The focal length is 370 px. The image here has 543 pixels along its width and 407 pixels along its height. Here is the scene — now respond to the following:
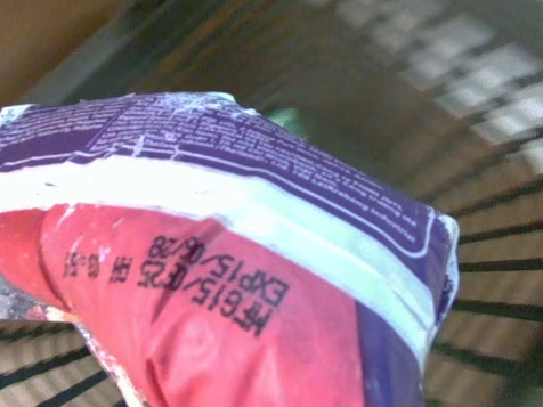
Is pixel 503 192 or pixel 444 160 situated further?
pixel 444 160

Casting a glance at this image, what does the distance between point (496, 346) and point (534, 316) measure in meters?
0.025

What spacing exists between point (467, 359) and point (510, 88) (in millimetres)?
172

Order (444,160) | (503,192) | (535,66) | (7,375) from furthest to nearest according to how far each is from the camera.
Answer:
(444,160), (503,192), (7,375), (535,66)

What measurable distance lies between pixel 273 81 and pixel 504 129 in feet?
0.665

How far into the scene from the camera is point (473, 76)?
0.833ft

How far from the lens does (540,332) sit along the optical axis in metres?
0.189

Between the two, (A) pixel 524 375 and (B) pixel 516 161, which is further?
(B) pixel 516 161

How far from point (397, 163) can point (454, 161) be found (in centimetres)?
7.2

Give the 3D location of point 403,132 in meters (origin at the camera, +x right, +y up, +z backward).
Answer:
(0.128, 0.069, -0.363)

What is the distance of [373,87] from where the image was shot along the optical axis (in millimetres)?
343

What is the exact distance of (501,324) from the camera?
21.5cm

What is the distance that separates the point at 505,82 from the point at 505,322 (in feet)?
0.492

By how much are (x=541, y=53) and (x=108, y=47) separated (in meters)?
0.241

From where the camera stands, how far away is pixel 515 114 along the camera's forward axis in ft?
0.832

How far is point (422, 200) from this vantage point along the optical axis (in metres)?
0.414

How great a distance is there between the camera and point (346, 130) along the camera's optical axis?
1.405ft

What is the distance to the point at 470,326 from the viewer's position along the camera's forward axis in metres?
0.236

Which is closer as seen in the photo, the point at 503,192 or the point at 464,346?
the point at 464,346

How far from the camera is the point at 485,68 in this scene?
243 mm

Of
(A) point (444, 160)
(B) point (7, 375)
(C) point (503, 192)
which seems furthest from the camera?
(A) point (444, 160)

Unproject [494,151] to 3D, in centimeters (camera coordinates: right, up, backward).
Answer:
(17.5, 4.1, -29.3)

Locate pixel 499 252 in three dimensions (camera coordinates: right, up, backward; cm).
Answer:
(16.6, -3.6, -27.1)
